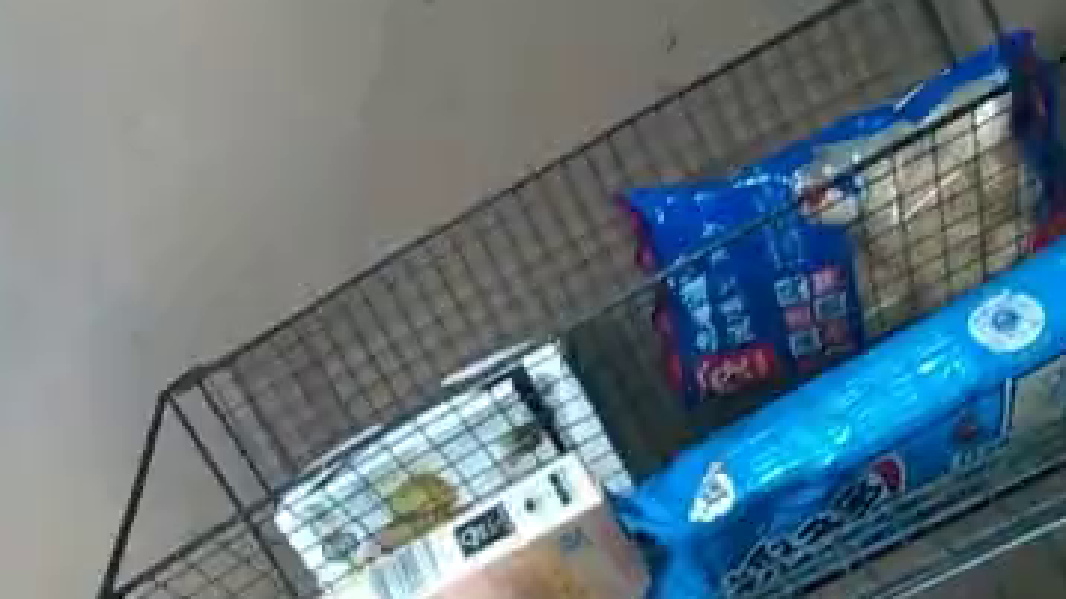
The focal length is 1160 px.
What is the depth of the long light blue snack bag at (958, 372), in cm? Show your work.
Real size ≈ 4.7 cm
Opposite edges: (927, 319), (1000, 442)
Size in the image = √((1000 - 927)² + (442 - 319)²) = 143 px
Distance from the camera = focal length × real size / size in the image = 1160 × 4.7 / 143 = 38.1 cm
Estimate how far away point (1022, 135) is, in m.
0.499
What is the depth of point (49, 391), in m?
0.602
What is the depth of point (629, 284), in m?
0.569
